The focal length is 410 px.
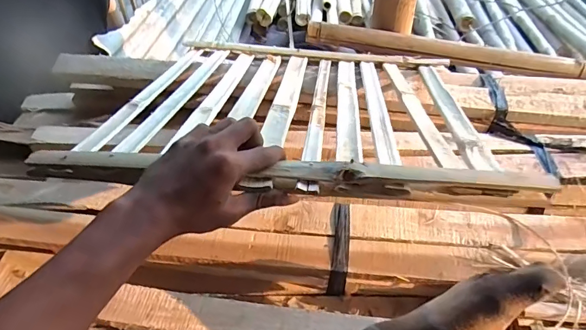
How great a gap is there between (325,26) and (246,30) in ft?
4.152

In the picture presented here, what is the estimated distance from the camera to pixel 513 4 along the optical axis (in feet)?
7.249

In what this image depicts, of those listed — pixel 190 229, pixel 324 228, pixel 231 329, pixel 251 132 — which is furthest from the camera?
pixel 324 228

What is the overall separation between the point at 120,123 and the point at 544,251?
0.560 meters

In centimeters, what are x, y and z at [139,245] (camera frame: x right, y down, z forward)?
(-12.1, 6.3, 32.0)

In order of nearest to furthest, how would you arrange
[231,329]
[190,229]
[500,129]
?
[190,229]
[231,329]
[500,129]

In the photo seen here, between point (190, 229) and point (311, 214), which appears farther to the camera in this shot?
point (311, 214)

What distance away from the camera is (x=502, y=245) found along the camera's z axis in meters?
0.534

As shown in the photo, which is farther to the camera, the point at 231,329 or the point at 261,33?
the point at 261,33

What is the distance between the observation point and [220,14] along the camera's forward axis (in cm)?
167.6

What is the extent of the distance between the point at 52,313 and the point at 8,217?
38.2 cm

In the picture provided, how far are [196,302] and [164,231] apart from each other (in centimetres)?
23.8

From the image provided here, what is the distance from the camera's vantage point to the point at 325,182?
1.225 feet

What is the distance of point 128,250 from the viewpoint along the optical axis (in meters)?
0.315

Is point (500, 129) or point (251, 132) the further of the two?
point (500, 129)

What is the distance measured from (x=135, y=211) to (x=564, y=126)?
2.258 ft

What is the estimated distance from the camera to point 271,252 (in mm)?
550

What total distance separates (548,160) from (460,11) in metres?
1.516

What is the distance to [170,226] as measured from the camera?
0.332 meters

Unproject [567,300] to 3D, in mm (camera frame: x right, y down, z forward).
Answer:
(324, 160, 481)

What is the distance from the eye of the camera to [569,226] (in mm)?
545

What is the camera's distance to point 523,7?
2143 mm

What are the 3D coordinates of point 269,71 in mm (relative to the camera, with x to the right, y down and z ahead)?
(-40, -158, 688)
